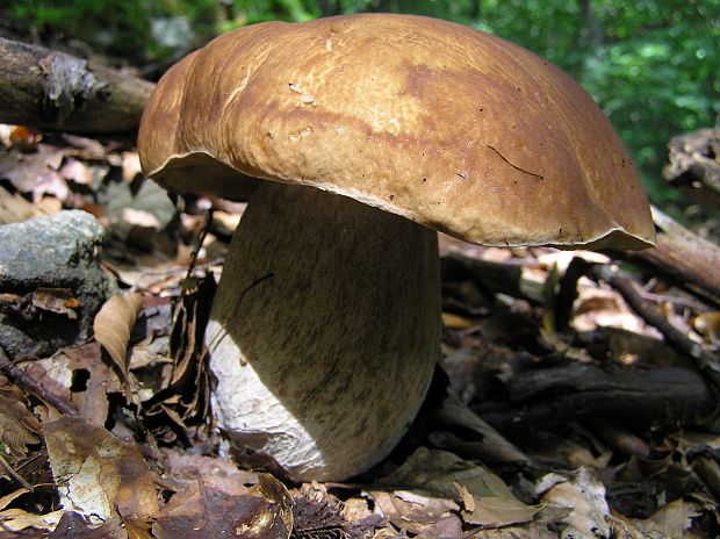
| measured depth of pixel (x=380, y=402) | 232 mm |
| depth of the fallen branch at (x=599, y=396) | 296 mm |
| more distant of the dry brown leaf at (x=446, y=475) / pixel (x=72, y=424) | the dry brown leaf at (x=446, y=475) |
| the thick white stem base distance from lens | 225 mm |
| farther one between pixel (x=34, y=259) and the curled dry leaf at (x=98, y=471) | pixel (x=34, y=259) |
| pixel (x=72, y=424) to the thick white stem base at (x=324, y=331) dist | 74 mm |
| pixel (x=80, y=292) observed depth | 245 mm |
